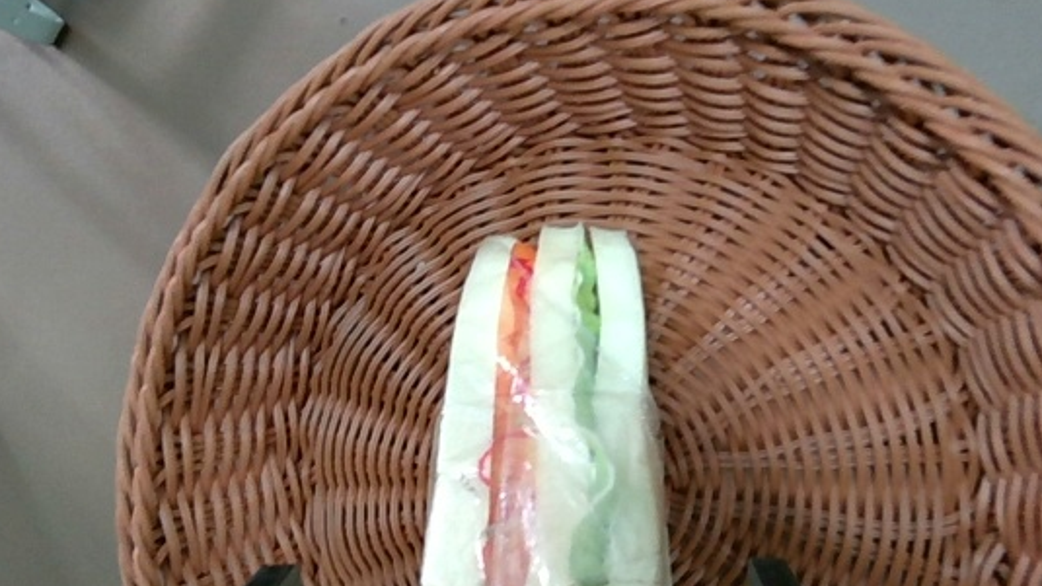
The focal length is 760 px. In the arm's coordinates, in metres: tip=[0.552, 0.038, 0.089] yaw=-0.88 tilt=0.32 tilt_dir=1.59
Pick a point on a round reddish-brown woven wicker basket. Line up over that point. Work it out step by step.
Round reddish-brown woven wicker basket: pixel (924, 382)
Where the gripper would land: (520, 537)
Gap right in the picture ~ 0.096 m
Gap up in the picture ~ 0.028 m
Picture right, in the arm's axes = (cos(yaw), sin(yaw)) = (cos(-0.88), sin(-0.88)) = (0.637, -0.771)
Picture up, in the arm's axes = (-sin(yaw), cos(yaw)) = (0.771, 0.637)
Move = gap right * picture right + gap up * picture up = 0.096 * (0.637, -0.771) + 0.028 * (0.771, 0.637) = (0.083, -0.056) m
Goal = tip + move = (0.552, 0.038) + (0.083, -0.056) = (0.635, -0.018) m
Length of the move = sqrt(0.083**2 + (-0.056)**2) = 0.100 m
Lined up before the move (within 0.02 m)? 0.100 >= 0.02, so no
